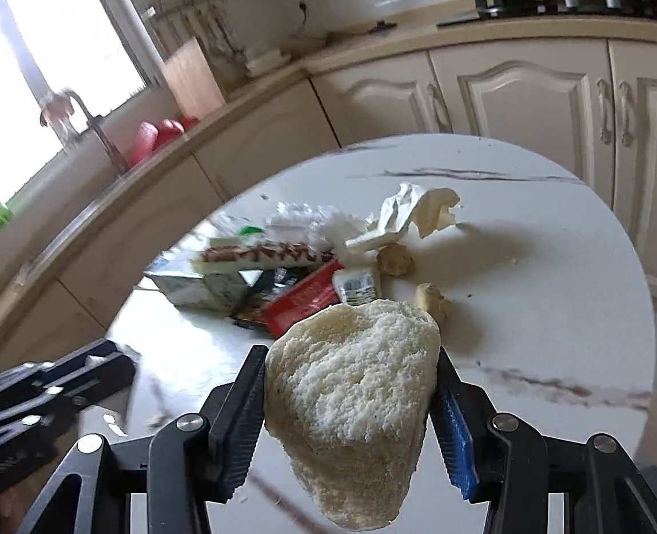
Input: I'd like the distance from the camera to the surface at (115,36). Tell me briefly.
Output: Depth: 105.3 cm.
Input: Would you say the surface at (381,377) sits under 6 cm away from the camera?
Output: no
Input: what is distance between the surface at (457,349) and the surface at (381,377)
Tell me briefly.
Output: About 11.5 cm, straight-line.
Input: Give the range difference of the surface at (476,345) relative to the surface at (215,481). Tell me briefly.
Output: The gap is 12.4 cm.
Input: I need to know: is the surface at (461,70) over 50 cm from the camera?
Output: yes
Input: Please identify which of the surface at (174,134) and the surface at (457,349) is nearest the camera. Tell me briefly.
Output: The surface at (457,349) is closer to the camera.
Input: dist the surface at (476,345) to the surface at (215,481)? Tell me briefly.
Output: I'd say 16.7 cm.
